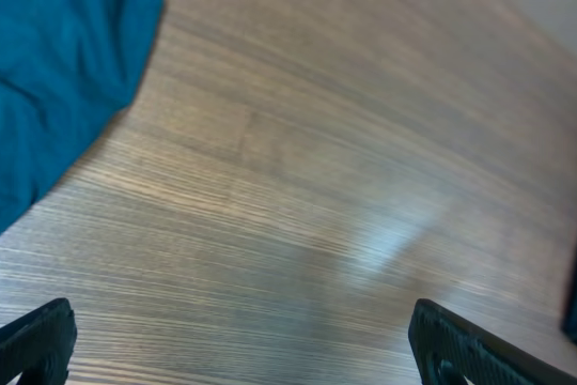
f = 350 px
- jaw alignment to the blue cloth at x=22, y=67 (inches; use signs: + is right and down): [-5.6, -1.9]
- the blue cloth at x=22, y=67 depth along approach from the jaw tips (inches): 6.4
